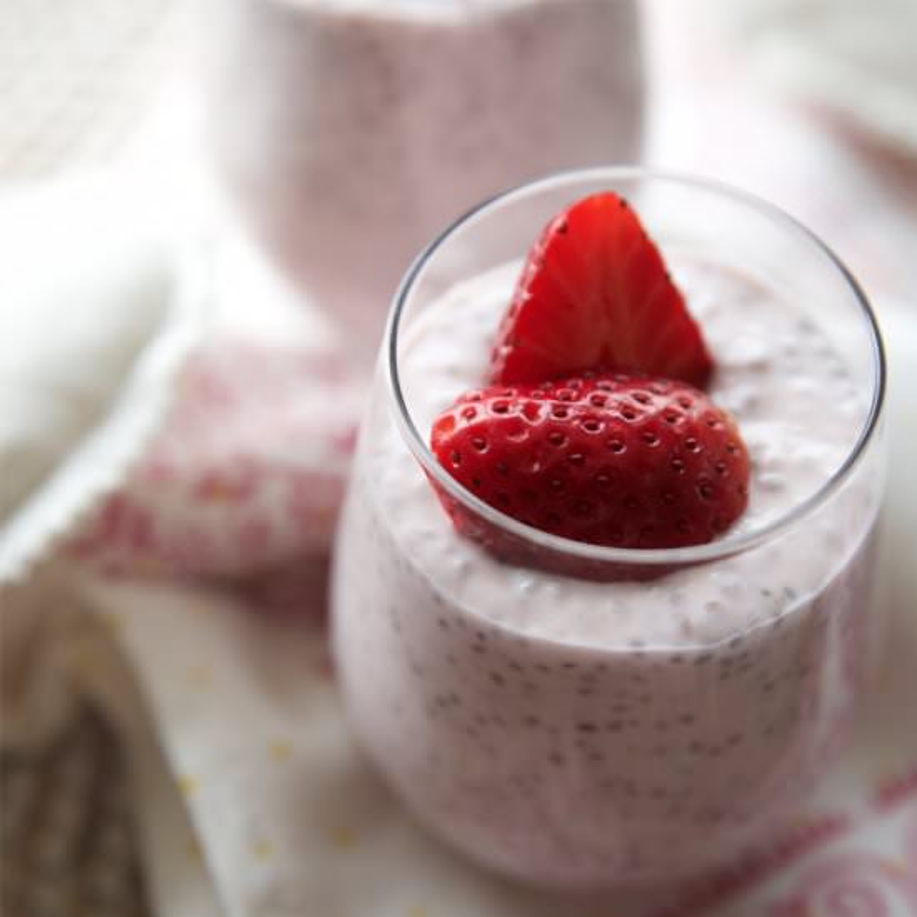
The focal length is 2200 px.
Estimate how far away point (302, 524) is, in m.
0.368
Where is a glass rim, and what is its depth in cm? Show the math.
Location: (612, 551)
Opposite edges: (387, 340), (877, 415)
Span in the image = sqrt((877 - 387)^2 + (415 - 340)^2) = 496 px
Physical span: about 6.0 cm
Depth = focal length * physical span / span in the image = 2200 * 6.0 / 496 = 26.6 cm
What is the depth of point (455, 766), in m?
0.301
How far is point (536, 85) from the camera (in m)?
0.357
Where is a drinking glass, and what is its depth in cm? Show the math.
Location: (569, 689)
Opposite edges: (549, 884), (694, 179)
Span in the image = sqrt((694 - 549)^2 + (884 - 179)^2) = 720 px
Physical span: about 9.6 cm
Depth = focal length * physical span / span in the image = 2200 * 9.6 / 720 = 29.3 cm
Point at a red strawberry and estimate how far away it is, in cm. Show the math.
Location: (596, 461)
Opposite edges: (432, 447), (746, 474)
Span in the image = sqrt((746 - 432)^2 + (474 - 447)^2) = 315 px
Physical span: about 3.9 cm
Depth = focal length * physical span / span in the image = 2200 * 3.9 / 315 = 27.2 cm
